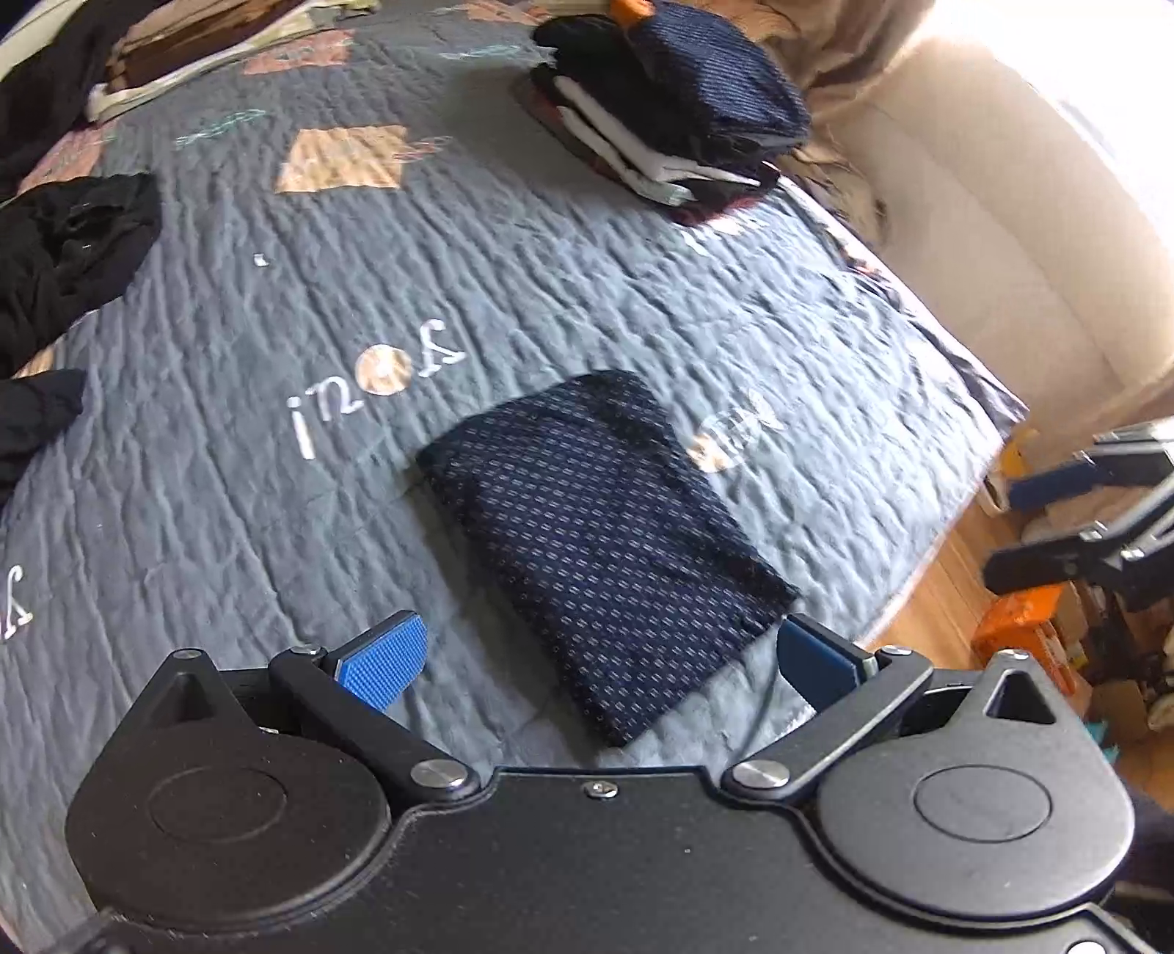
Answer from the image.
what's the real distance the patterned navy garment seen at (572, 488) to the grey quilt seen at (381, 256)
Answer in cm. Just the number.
37.7
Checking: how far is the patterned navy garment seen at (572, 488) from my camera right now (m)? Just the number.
0.483
